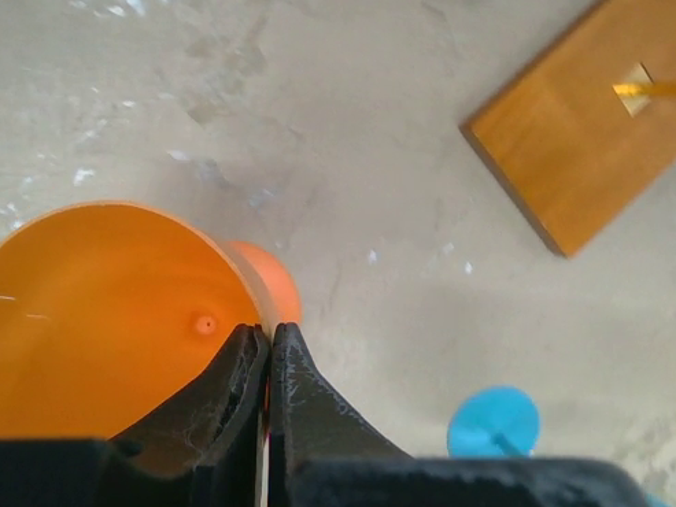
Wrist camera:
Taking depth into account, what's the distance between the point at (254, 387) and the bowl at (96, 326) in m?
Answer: 0.115
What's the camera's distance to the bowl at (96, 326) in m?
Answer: 0.193
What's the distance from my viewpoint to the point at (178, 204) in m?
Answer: 0.361
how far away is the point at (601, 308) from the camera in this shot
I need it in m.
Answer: 0.456
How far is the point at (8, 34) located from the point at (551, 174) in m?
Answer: 0.344
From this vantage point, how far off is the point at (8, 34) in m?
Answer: 0.316
